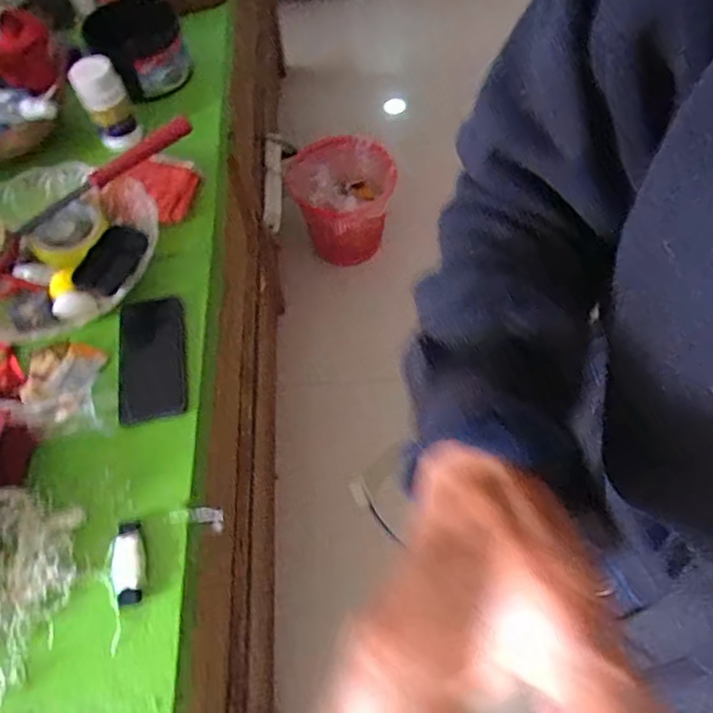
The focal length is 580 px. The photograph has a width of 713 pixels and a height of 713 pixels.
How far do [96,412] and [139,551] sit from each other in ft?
0.52

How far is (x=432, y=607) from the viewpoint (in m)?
0.15

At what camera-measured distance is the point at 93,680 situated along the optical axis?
0.54 metres

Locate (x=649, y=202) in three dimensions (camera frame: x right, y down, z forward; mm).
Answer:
(110, -58, 219)

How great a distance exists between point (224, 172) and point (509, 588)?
3.410 ft

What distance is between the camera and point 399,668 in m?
0.14

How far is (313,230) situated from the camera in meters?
1.44

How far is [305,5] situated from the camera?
2095 millimetres

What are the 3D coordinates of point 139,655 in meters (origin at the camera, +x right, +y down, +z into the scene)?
(-0.205, 0.283, 0.550)

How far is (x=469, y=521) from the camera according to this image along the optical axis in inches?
6.73

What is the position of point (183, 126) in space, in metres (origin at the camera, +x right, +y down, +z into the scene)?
(-0.242, -0.323, 0.814)

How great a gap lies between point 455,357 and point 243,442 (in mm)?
799

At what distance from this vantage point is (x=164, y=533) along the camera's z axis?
0.60 metres

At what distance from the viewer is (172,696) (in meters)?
0.54

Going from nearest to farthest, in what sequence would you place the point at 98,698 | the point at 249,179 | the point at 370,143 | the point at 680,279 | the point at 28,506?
the point at 680,279, the point at 98,698, the point at 28,506, the point at 249,179, the point at 370,143

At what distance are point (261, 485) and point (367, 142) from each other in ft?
3.14

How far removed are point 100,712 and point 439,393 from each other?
1.658 feet

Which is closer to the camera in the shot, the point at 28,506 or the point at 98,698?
the point at 98,698

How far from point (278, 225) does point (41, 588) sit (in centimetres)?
96.7

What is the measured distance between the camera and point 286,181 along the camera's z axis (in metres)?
1.39

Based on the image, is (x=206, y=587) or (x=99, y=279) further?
(x=206, y=587)

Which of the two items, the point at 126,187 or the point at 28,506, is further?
the point at 126,187

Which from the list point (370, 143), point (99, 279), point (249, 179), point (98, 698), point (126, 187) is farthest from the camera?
point (370, 143)
